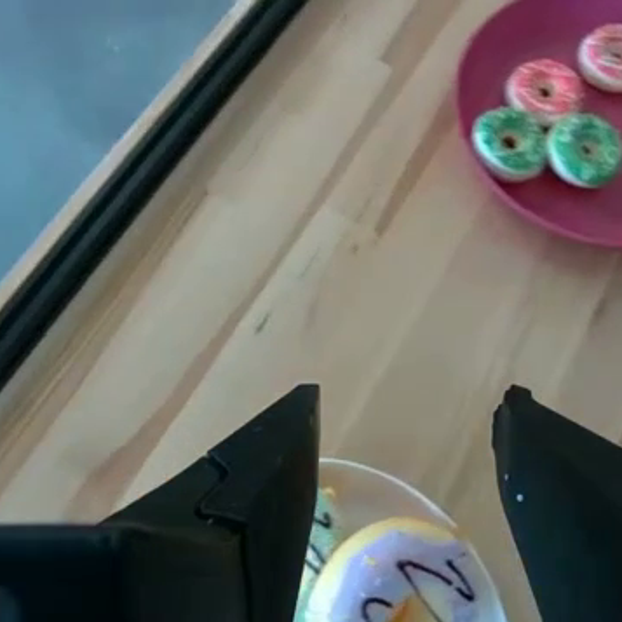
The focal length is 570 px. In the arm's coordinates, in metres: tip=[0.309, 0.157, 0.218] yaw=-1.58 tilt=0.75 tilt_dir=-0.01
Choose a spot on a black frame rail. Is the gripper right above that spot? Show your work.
Black frame rail: pixel (65, 262)
Spot straight below the gripper: (387, 504)
Error right in the image ≈ -0.194 m
Error up in the image ≈ 0.138 m
Image right, in the arm's axes = (cos(yaw), sin(yaw)) = (cos(-1.58), sin(-1.58)) = (-0.009, -1.000)
Image up, in the arm's axes = (-sin(yaw), cos(yaw)) = (1.000, -0.009)
Move = error right × image right + error up × image up = -0.194 × (-0.009, -1.000) + 0.138 × (1.000, -0.009) = (0.140, 0.193) m
Target = tip + move = (0.309, 0.157) + (0.140, 0.193) = (0.449, 0.350) m
Length of the move = √(0.140² + 0.193²) = 0.238 m
Lined up (within 0.02 m)? 0.238 ≥ 0.02, so no
